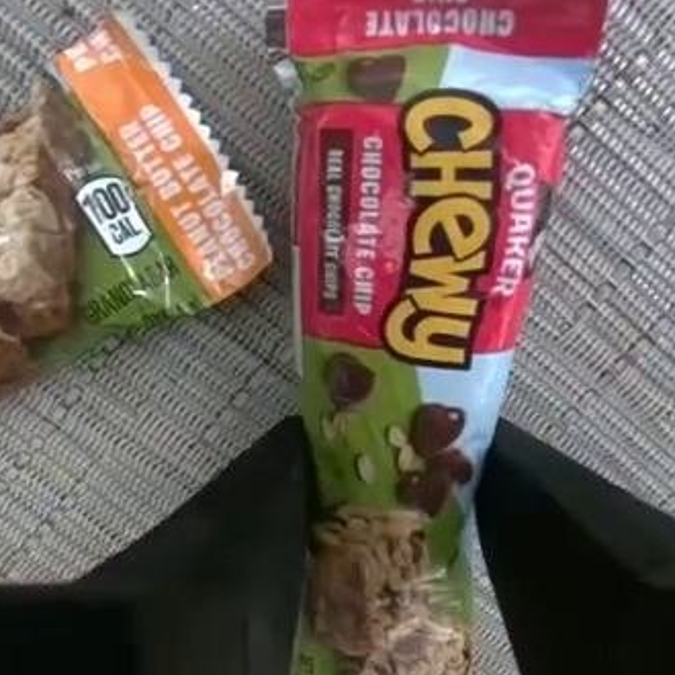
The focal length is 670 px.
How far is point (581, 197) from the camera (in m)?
0.097
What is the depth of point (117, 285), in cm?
9.3
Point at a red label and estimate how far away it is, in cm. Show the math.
Location: (510, 7)
Edges: (287, 7), (606, 7)
Apparent span = 606 − 287 = 319 px
Real span ≈ 3.5 cm
Distance from the camera = focal length × real span / apparent span = 670 × 3.5 / 319 = 7.4 cm
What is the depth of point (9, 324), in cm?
9.3
